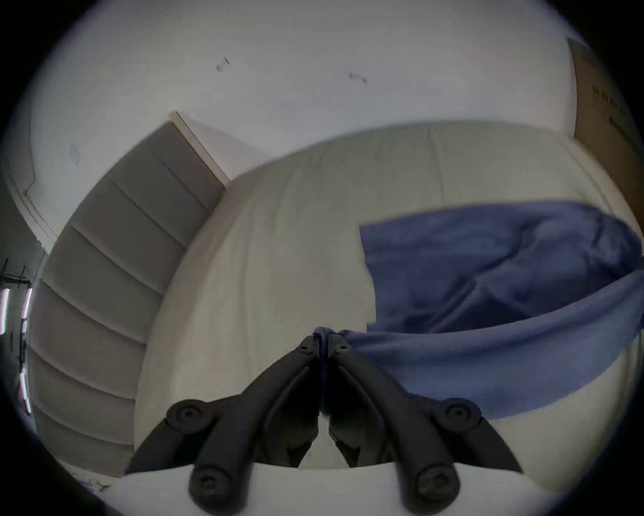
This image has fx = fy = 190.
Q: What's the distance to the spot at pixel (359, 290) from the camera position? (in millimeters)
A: 204 mm
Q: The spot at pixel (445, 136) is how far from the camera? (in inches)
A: 12.5 in
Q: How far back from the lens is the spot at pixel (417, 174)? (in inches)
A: 10.9 in
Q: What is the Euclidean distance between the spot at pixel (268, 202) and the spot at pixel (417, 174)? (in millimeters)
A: 305 mm
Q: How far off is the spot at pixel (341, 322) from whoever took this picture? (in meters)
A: 0.190 m
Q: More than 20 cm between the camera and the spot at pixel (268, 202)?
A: yes
